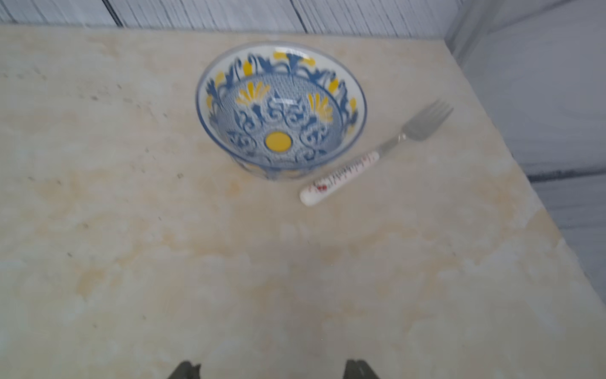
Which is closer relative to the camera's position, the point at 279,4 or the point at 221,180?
the point at 221,180

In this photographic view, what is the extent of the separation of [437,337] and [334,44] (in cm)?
29.2

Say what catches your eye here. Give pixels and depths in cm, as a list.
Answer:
- blue-and-yellow bowl (280, 109): 23.7 cm
- fork (380, 154): 25.5 cm

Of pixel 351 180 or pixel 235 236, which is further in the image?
pixel 351 180

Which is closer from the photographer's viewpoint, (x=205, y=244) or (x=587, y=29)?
(x=205, y=244)

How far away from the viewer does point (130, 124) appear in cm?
23.1

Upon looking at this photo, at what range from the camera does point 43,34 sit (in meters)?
0.272

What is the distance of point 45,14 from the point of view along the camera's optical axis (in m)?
0.301

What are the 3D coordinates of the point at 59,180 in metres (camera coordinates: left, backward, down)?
(0.179, -0.193, -0.006)

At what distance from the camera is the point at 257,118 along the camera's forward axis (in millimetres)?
230

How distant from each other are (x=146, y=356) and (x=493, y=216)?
10.40 inches

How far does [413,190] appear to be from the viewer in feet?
0.799

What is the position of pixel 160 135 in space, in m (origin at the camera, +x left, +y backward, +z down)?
(0.119, -0.230, -0.042)

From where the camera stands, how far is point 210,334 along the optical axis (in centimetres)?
16.2

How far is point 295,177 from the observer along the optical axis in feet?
0.717

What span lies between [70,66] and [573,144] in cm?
48.2

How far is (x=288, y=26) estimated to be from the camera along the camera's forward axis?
358 millimetres

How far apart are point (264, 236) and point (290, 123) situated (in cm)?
9.0
